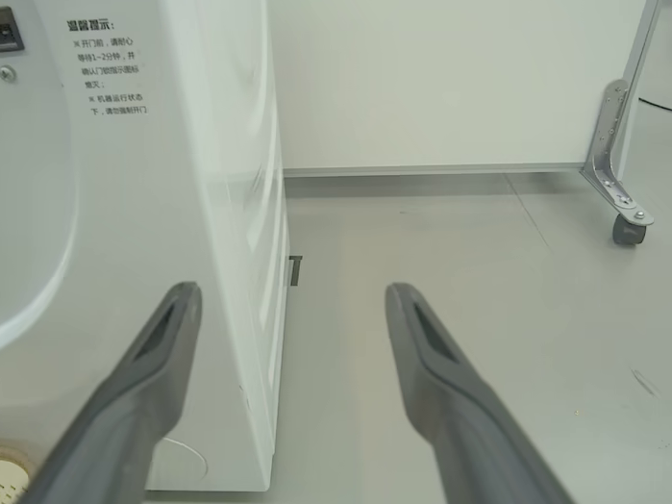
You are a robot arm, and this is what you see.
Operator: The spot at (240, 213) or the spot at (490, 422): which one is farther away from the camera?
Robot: the spot at (240, 213)
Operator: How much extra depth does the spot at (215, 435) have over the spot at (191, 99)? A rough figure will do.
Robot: 6 inches
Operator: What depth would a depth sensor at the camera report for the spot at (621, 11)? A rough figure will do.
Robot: 30 inches
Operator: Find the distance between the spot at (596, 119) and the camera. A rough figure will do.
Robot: 34 inches
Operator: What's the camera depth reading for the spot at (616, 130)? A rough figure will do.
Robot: 35 inches
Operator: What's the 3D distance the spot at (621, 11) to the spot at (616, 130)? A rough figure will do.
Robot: 7 inches
